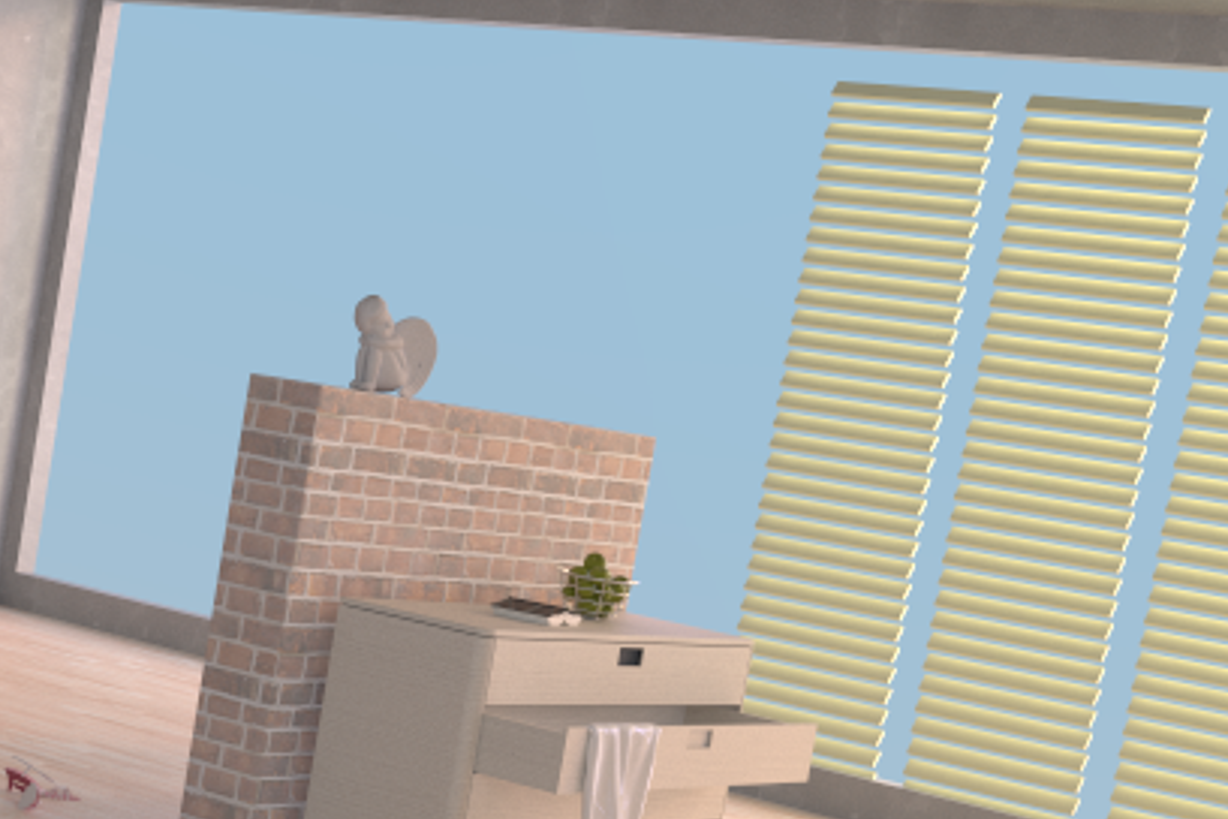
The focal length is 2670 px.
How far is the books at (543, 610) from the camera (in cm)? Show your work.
Edge pixels: (494, 604), (582, 619)
True size ~ 20.2 cm
Size in pixels = sqrt((582 - 494)**2 + (619 - 604)**2) = 89 px
Depth = focal length * true size / size in pixels = 2670 * 20.2 / 89 = 606.0 cm
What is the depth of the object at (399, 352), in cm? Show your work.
Edge pixels: (376, 294), (376, 392)
True size ~ 22.3 cm
Size in pixels = 392 - 294 = 98 px
Depth = focal length * true size / size in pixels = 2670 * 22.3 / 98 = 607.6 cm
